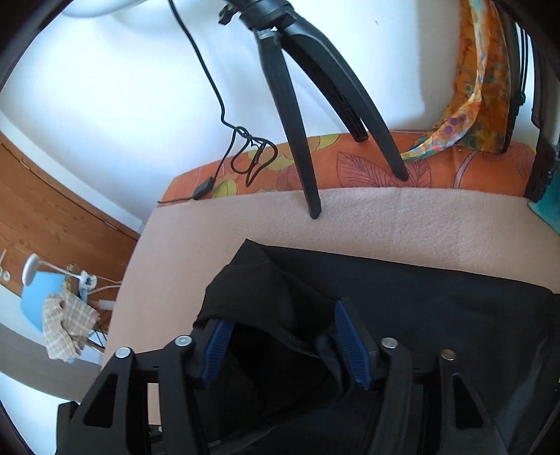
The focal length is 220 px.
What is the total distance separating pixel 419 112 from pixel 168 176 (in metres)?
0.600

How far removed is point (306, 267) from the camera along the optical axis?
168mm

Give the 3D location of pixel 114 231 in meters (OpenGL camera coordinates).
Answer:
(-1.245, 0.084, -1.230)

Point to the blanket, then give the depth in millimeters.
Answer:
(385, 217), 162 millimeters

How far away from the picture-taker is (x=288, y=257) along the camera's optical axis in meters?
0.181

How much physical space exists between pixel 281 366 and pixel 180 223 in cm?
30.4

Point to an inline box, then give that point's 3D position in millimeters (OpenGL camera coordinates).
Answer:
(205,187), at (-121, 86, -313)

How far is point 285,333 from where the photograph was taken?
0.374 feet

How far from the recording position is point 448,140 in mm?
136

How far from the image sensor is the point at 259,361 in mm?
137

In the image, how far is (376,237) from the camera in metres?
0.159

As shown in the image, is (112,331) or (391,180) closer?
(391,180)

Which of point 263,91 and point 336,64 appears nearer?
point 336,64

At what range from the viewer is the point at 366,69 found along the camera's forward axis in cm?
14.5

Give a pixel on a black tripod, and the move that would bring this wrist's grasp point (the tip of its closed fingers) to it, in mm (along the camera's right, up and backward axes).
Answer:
(290, 115), offset (4, 122, 3)

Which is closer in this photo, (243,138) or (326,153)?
(326,153)

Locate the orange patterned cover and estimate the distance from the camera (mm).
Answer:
(350,168), 207 mm

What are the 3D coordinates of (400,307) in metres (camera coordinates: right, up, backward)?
(0.075, -0.041, -0.117)

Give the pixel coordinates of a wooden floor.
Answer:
(53, 217)

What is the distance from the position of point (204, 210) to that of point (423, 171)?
0.974 ft

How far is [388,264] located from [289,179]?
15.7cm

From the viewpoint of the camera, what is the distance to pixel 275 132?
10.95 inches
